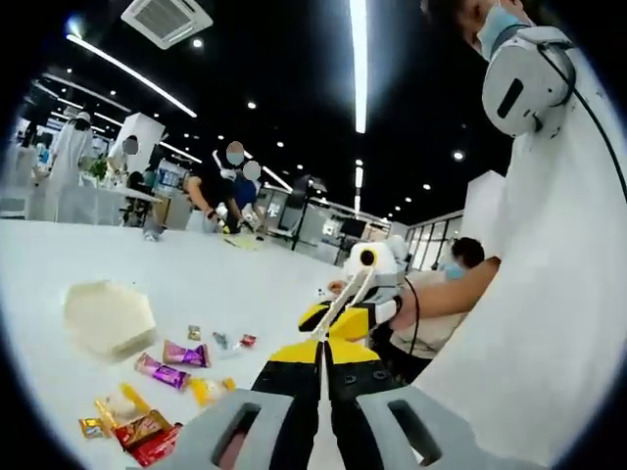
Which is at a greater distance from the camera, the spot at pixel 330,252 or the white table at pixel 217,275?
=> the spot at pixel 330,252
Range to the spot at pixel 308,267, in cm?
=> about 146.4 cm
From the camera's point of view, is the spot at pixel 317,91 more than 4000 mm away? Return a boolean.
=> false
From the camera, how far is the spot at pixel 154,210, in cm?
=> about 287.9 cm
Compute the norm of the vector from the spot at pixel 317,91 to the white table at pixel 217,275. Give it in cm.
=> about 289.7 cm
